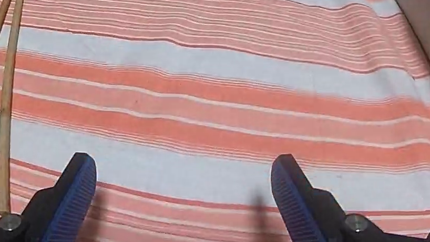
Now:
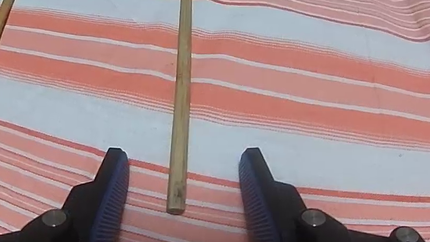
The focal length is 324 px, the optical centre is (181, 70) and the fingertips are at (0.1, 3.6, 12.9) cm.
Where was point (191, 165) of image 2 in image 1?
[157, 188]
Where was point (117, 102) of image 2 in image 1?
[93, 137]
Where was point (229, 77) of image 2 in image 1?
[189, 113]
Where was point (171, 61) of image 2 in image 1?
[139, 99]
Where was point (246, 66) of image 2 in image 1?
[204, 103]
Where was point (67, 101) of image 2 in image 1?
[50, 135]
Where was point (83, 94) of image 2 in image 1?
[63, 129]
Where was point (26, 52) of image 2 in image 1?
[11, 90]
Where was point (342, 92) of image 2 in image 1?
[288, 123]
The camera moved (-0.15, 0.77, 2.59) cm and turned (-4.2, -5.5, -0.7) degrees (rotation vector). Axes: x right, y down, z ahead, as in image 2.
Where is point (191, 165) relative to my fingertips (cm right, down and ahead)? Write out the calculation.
In image 1: (157, 188)
Lens distortion: small
With the camera's turn undone = (157, 188) rotated by (4.2, 5.5, 0.7) degrees = (187, 161)
Shift in x = 187 − 191 = -4 px, too small to triangulate
Estimated depth ≈ 12.4 cm
Right of the camera ≈ 0.4 cm
Down from the camera ≈ 3.8 cm
Offset = (right, down, depth) − fingertips = (0.4, 3.8, 12.4) − (0.1, 3.6, 12.9) = (0.3, 0.2, -0.5) cm
Would closing now pinch that exact spot? yes
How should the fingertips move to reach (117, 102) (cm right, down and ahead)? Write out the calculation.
In image 1: (93, 137)
Lens distortion: small
With the camera's turn undone = (93, 137) rotated by (4.2, 5.5, 0.7) degrees = (126, 111)
Shift in x = 126 − 117 = 9 px, too small to triangulate
Estimated depth ≈ 14.4 cm
Right of the camera = (x − centre x) × depth / focal length = (117 − 181) × 14.4 / 324 = -2.8 cm
Down from the camera = (y − centre y) × depth / focal length = (102 − 70) × 14.4 / 324 = 1.4 cm
Offset = (right, down, depth) − fingertips = (-2.8, 1.4, 14.4) − (0.1, 3.6, 12.9) = (-2.9, -2.2, 1.5) cm
Would closing now pinch that exact spot? no
